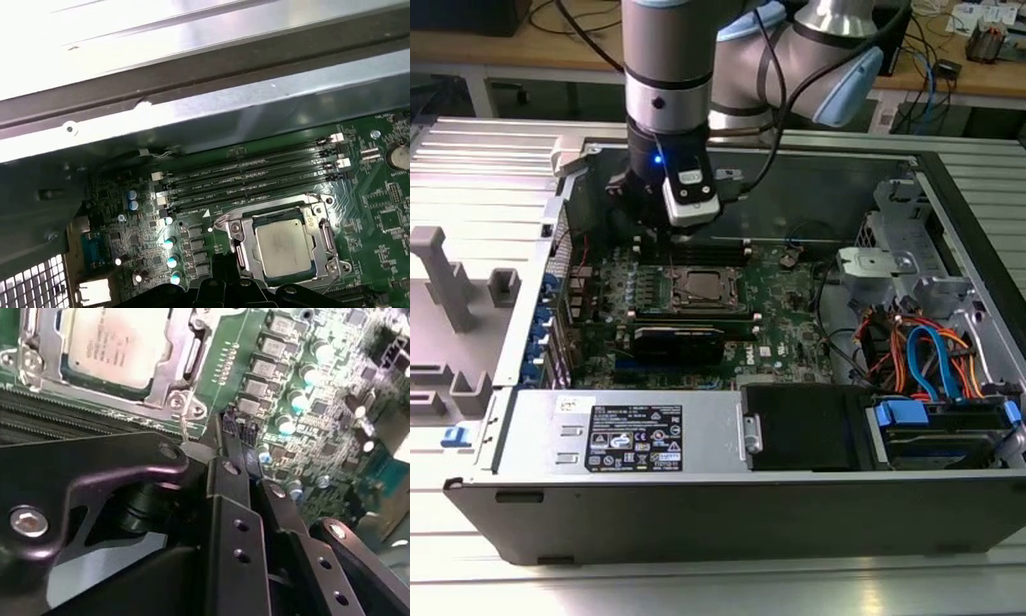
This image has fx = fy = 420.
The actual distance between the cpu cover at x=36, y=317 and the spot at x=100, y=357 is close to 3.1 cm.
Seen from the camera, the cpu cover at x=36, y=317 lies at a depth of 17.8 cm.
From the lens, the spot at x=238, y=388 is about 20.6 cm away.
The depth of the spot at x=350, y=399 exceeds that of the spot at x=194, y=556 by 11.8 cm.
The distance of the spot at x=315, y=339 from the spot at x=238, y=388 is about 4.2 cm.
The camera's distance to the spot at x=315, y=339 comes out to 19.4 cm.
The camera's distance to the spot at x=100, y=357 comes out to 18.7 cm.
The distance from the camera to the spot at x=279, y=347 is 18.8 cm.
